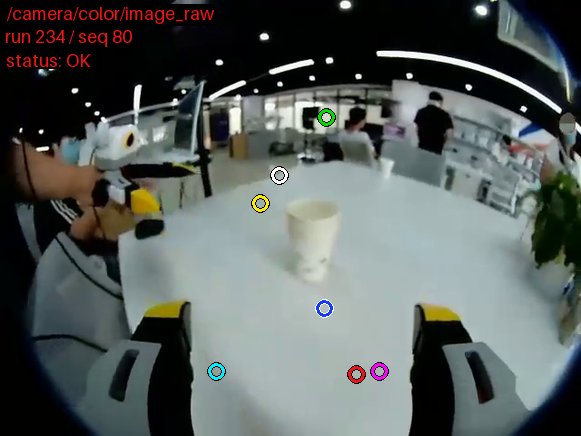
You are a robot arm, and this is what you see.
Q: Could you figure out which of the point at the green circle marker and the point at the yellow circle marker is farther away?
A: point at the green circle marker
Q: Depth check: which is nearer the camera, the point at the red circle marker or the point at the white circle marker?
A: point at the red circle marker
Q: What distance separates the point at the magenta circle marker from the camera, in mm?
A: 158
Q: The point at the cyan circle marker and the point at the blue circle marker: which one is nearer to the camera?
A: point at the cyan circle marker
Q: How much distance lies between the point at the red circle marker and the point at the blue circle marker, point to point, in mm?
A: 109
